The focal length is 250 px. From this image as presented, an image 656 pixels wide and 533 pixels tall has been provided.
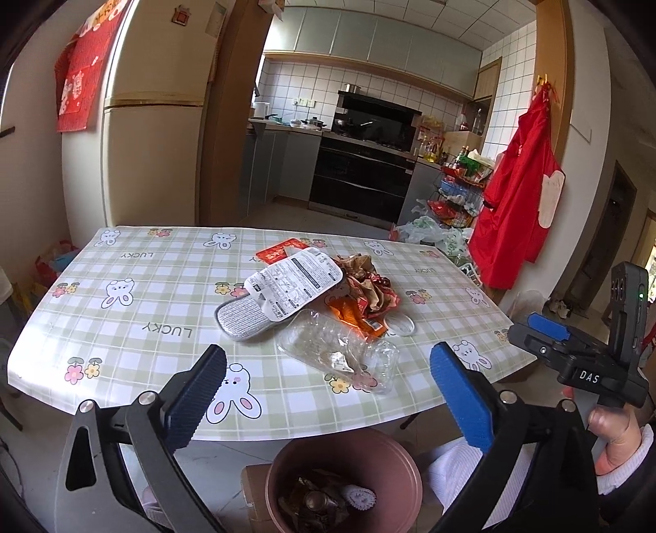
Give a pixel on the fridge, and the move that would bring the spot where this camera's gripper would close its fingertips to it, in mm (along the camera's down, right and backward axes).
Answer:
[152,123], offset (-518, -565, -435)

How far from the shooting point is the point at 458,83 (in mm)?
1753

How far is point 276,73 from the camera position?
7.260ft

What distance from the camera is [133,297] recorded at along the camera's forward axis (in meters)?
0.39

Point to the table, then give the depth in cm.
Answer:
[123, 328], 32.0 cm

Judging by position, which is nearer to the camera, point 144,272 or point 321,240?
point 144,272

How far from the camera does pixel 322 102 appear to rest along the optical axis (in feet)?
7.76

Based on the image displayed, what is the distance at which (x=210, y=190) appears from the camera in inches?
40.72

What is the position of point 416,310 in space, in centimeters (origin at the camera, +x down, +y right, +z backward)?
(8.7, 20.6, -54.9)

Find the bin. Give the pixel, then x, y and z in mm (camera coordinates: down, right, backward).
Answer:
[345, 451], at (360, 38, -414)

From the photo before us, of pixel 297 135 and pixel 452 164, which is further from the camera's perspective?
pixel 297 135

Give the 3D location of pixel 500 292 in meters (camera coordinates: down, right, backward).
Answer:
(0.101, 0.874, -1.043)

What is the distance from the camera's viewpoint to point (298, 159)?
87.66 inches

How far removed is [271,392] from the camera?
31.5cm

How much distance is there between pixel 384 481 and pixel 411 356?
276 millimetres

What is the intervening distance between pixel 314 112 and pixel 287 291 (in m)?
2.70

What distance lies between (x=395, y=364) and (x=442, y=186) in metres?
1.72

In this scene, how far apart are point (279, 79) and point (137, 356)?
121.43 inches

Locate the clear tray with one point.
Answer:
(336,353)

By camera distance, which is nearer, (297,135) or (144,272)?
(144,272)

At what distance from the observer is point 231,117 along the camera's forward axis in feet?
3.12
